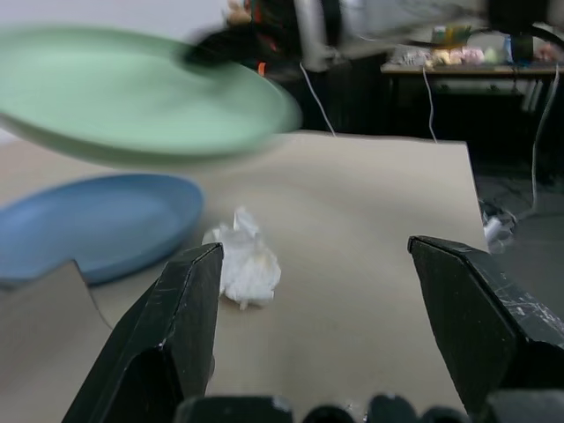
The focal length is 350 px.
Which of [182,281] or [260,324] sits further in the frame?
[260,324]

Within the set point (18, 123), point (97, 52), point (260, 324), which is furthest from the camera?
point (97, 52)

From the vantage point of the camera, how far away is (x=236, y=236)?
25.6cm

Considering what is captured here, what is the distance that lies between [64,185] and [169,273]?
1.291ft

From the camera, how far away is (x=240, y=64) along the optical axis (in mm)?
285

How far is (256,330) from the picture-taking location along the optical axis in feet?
0.72

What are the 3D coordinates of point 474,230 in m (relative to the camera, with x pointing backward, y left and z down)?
(-0.328, -0.183, 0.017)

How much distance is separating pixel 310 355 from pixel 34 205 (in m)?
0.33

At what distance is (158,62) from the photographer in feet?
0.96

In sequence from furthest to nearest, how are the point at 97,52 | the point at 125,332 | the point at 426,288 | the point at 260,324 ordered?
1. the point at 97,52
2. the point at 260,324
3. the point at 426,288
4. the point at 125,332

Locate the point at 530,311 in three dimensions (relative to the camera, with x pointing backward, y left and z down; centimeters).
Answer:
(-6.3, -4.5, 1.8)

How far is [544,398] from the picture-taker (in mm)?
51

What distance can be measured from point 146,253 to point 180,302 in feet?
0.74

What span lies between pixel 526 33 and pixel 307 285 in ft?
0.73

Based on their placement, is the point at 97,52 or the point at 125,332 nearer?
the point at 125,332

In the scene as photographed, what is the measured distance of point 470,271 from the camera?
0.242ft

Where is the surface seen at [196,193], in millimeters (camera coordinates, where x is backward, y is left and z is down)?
(-368, 89, -20)

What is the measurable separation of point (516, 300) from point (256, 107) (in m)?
0.24

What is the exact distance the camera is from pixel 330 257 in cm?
28.9

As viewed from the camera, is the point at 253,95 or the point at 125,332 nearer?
the point at 125,332

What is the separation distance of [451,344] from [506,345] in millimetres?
20

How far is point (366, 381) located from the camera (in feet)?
0.61

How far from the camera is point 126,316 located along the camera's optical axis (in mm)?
65
